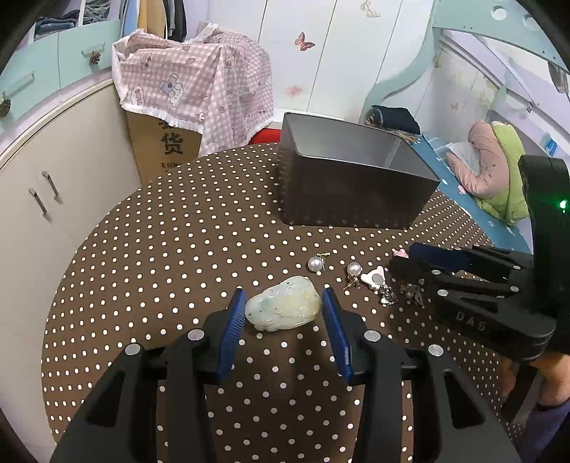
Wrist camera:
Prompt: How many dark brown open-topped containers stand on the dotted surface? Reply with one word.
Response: One

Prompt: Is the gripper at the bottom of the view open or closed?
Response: The gripper is open, with a gap between its two finger tips.

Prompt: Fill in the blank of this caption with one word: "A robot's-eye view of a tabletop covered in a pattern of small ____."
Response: Dots

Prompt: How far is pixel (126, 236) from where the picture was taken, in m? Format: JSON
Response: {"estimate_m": 0.156}

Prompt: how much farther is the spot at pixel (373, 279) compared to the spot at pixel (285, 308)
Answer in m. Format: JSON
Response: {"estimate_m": 0.043}

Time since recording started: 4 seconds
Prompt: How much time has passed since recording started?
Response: 4 seconds have passed since recording started.

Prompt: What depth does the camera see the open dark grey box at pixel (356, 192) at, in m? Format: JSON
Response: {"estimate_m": 0.168}

